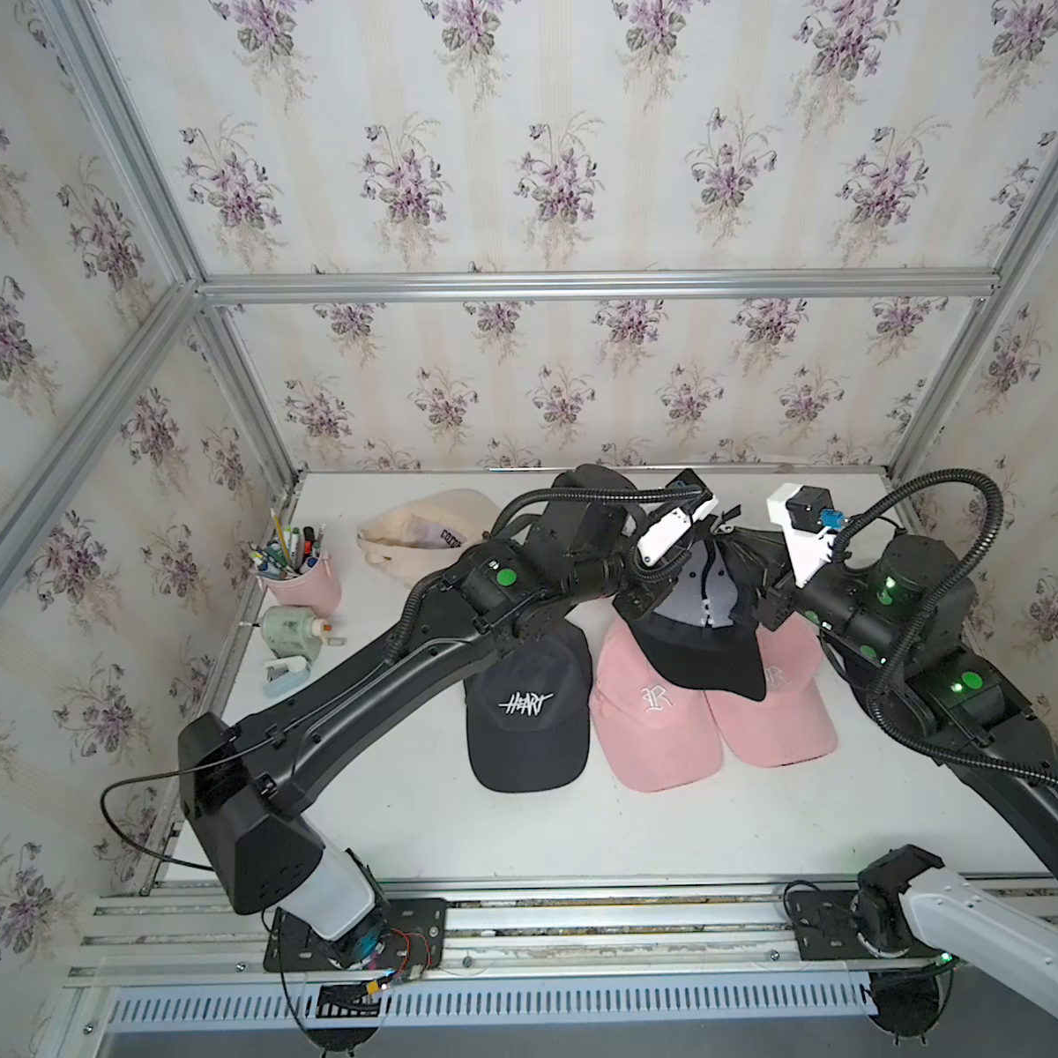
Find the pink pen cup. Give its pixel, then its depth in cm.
(292, 564), 99.1 cm
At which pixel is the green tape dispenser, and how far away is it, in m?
(290, 631), 0.925 m
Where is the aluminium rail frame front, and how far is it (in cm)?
(596, 955), 74.2 cm
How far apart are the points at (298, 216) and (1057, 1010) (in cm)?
119.4
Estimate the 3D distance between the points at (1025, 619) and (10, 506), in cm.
129.4
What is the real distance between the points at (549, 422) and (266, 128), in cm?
60.2
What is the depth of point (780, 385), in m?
1.166
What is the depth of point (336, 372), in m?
1.118
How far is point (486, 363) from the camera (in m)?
1.119
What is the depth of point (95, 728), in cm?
78.5
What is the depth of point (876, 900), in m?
0.664
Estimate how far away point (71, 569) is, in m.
0.751
